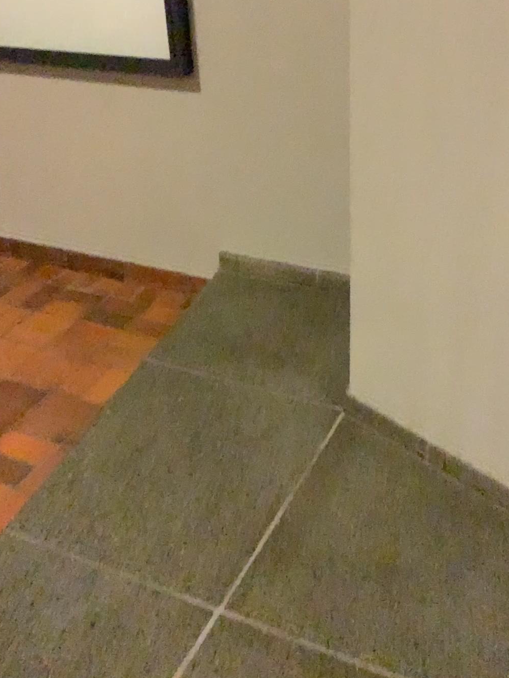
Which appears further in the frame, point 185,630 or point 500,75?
point 185,630

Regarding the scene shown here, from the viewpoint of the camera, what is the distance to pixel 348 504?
6.46 feet

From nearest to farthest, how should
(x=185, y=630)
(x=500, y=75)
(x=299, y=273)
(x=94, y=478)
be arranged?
(x=500, y=75) < (x=185, y=630) < (x=94, y=478) < (x=299, y=273)

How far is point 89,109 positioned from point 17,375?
1.02 m

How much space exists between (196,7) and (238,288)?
95 cm

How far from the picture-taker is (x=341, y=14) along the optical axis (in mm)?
2349

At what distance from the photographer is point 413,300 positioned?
6.29ft

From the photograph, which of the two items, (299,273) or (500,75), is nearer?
(500,75)

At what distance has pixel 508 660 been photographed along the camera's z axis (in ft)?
5.21

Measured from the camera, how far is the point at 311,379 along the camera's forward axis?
241cm

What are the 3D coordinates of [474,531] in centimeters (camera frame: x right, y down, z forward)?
(50, 44, 187)

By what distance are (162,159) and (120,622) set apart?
176 cm

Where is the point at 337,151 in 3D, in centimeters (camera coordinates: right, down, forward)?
(27, -61, 261)

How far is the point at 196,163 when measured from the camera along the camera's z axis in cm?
289

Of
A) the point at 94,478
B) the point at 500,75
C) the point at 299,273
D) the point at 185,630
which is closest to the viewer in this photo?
the point at 500,75

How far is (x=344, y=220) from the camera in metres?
2.75

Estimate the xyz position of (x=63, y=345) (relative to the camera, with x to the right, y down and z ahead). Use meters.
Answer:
(-0.69, 0.02, 2.93)

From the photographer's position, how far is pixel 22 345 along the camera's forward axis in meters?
2.95

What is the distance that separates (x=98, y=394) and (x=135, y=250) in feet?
2.53

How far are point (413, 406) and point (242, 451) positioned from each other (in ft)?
1.51

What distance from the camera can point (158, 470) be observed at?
210 centimetres

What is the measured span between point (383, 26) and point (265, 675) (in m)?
1.32
